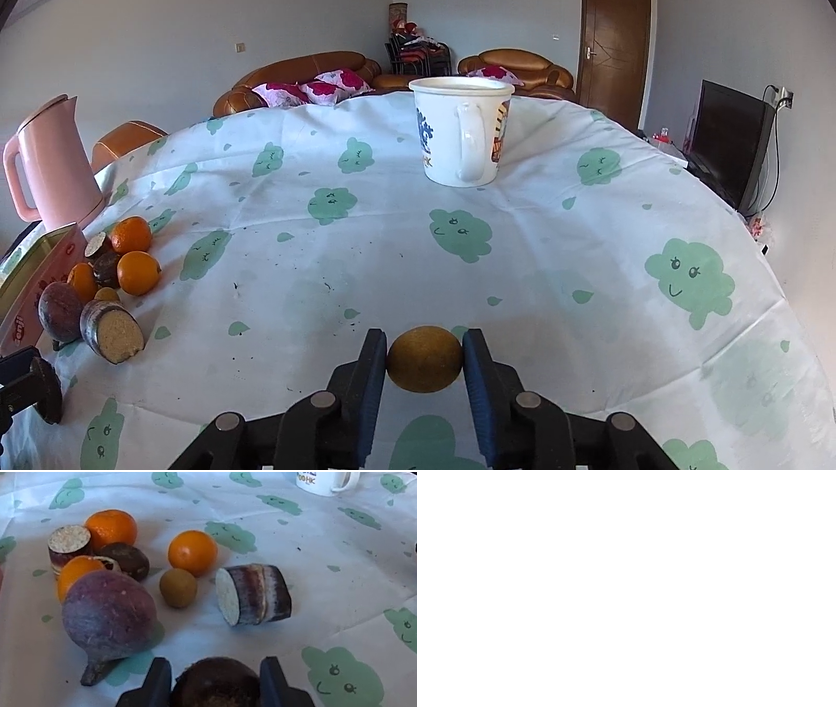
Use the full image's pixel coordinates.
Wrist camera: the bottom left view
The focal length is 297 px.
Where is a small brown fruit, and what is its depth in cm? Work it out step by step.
Position in the image: (178, 588)
Opposite edges: (171, 608), (184, 569)
Span in the image = sqrt((184 - 171)**2 + (608 - 569)**2) = 41 px
Physical span ~ 2.7 cm
Distance from the camera = focal length * physical span / span in the image = 297 * 2.7 / 41 = 19.6 cm
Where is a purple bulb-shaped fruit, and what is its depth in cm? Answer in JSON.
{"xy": [109, 616], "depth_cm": 13.4}
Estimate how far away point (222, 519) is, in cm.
31.2
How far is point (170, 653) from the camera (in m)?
0.17
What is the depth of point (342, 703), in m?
0.14
